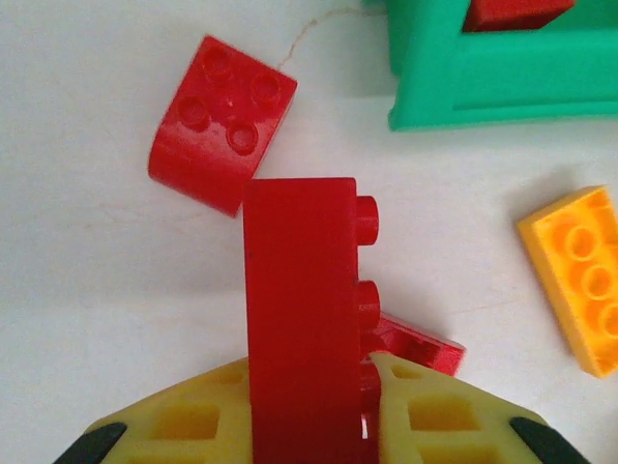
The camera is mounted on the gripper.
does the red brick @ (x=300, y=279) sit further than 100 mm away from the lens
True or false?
False
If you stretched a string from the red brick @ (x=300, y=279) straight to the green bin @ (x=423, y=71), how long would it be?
70 mm
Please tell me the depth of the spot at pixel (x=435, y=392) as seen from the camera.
71 mm
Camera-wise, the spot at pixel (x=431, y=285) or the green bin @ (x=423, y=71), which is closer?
The green bin @ (x=423, y=71)
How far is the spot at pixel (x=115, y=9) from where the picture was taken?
135 mm
